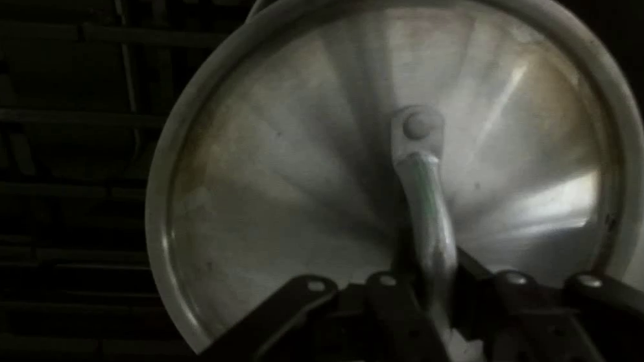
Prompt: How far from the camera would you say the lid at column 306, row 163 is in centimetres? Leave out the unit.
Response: 17.7

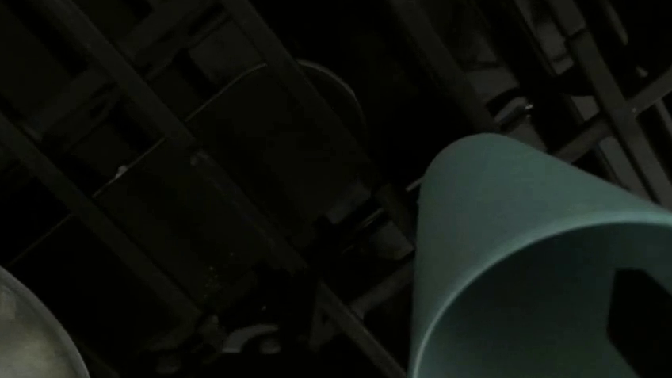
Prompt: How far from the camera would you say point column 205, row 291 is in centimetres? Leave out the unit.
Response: 29.6

